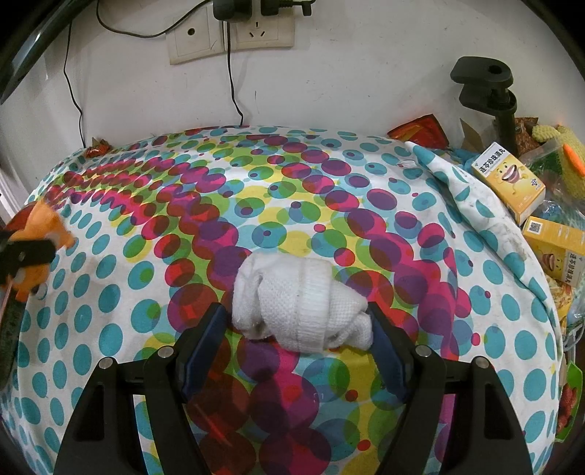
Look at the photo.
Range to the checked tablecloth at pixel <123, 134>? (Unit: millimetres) No checked tablecloth in view
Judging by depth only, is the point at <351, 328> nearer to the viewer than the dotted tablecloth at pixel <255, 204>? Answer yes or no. Yes
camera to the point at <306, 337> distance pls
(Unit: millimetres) About 93 millimeters
